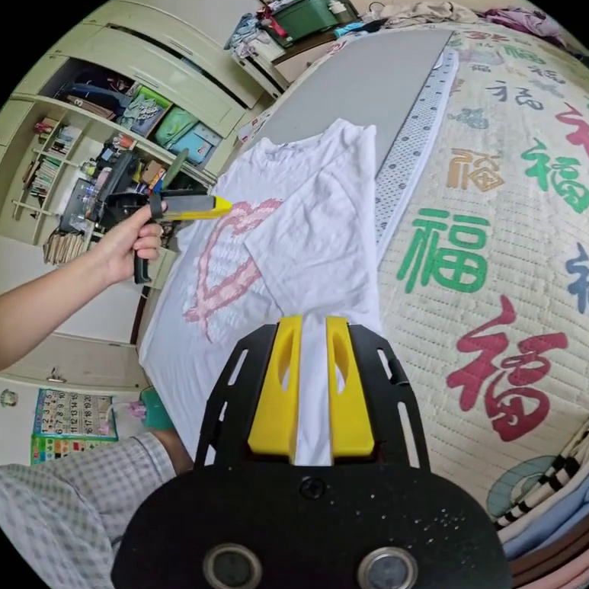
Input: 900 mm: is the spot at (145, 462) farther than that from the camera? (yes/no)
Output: No
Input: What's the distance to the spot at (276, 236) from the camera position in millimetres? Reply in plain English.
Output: Around 415 mm.
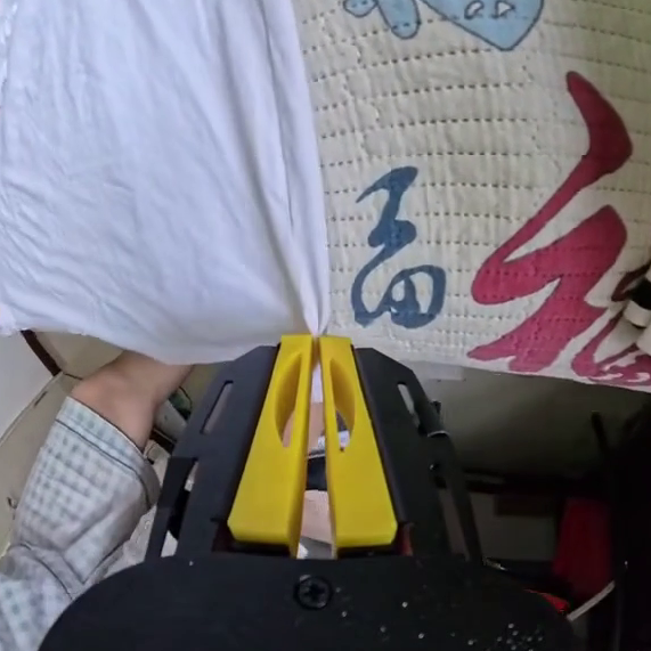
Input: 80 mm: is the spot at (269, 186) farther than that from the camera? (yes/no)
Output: Yes
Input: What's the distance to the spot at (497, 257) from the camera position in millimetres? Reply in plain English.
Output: Around 178 mm.
